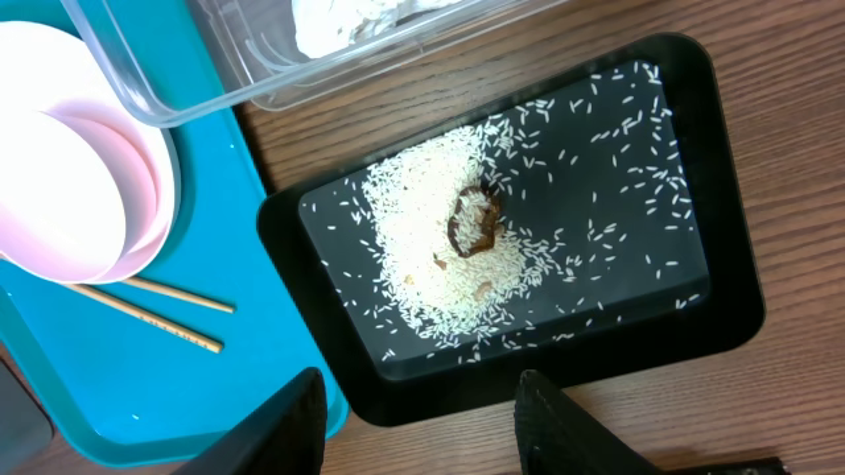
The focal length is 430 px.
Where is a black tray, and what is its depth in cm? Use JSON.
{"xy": [409, 388], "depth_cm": 33.6}
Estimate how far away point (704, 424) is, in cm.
31.7
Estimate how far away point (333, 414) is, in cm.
35.9
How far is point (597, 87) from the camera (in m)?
0.25
